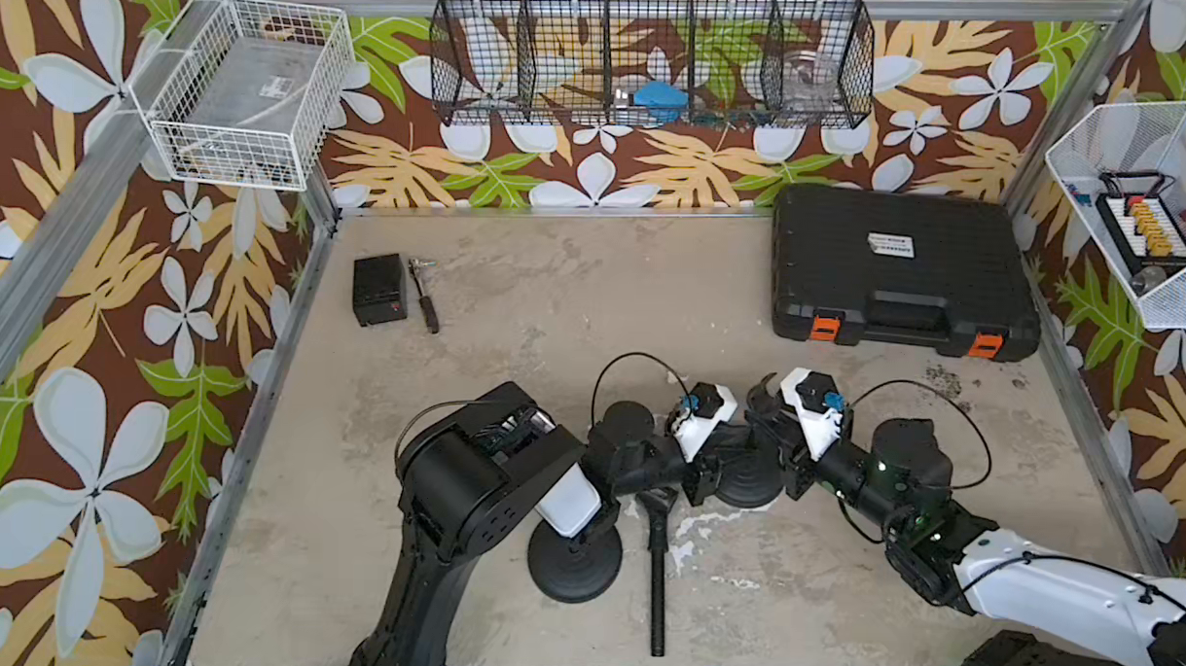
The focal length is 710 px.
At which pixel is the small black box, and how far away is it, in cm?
(378, 291), 107.7 cm
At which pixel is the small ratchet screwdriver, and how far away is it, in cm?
(416, 266), 113.5 cm
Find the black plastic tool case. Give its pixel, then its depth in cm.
(889, 262), 107.6 cm
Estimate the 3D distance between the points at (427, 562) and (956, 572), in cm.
44.8
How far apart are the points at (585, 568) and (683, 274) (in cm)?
48.6
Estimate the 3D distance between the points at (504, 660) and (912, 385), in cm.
54.0
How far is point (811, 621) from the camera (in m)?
0.83
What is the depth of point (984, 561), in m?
0.60
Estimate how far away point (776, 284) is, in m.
1.06
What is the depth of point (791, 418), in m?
0.79
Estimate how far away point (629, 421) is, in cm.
77.6
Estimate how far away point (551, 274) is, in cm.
115.2
